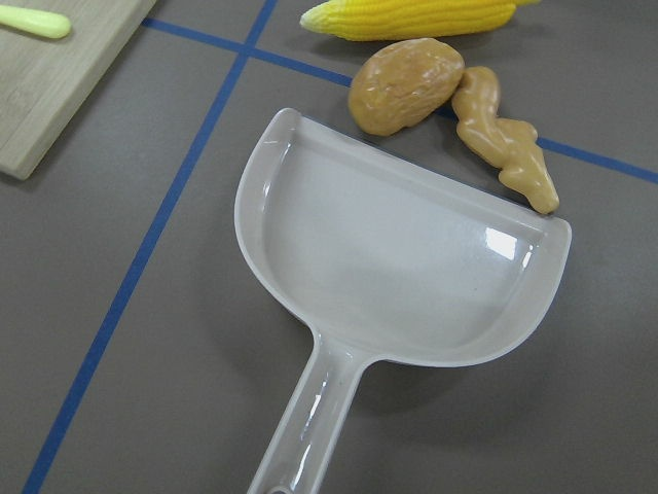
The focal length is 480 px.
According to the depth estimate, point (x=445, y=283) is 34.9 centimetres from the camera.
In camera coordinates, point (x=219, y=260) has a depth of 34.7 centimetres.
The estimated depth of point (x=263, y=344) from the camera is 33.0 centimetres.
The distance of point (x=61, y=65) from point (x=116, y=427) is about 28.0 centimetres.
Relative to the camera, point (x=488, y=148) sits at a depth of 37.0 centimetres.
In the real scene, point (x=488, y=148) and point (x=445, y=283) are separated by 11.2 centimetres, point to point.
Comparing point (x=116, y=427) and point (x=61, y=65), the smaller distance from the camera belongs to point (x=116, y=427).
